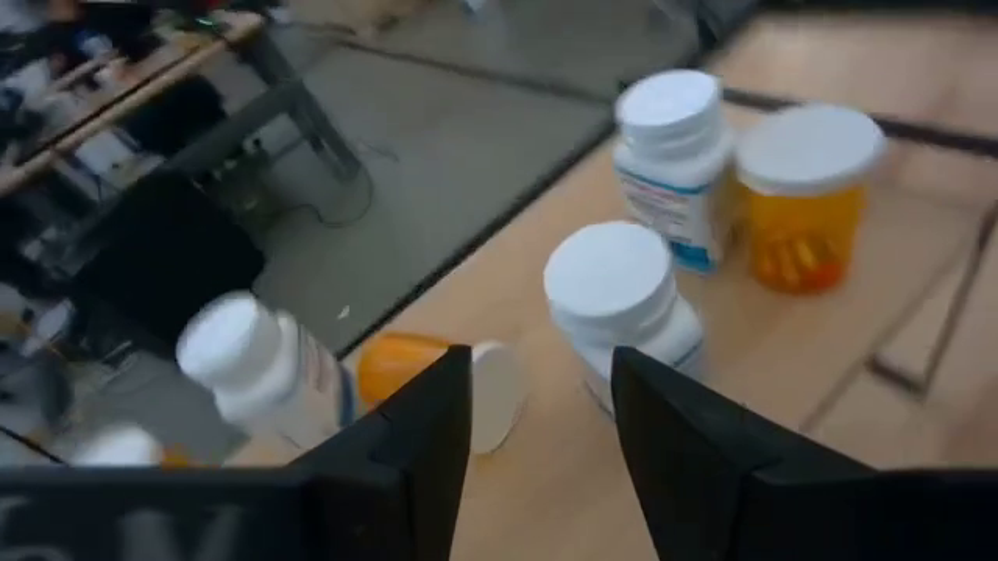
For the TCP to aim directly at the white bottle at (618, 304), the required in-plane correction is 22 millimetres to the right and 1 millimetre up.
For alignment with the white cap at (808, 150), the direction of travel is right.
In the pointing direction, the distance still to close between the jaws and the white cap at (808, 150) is 87 millimetres.
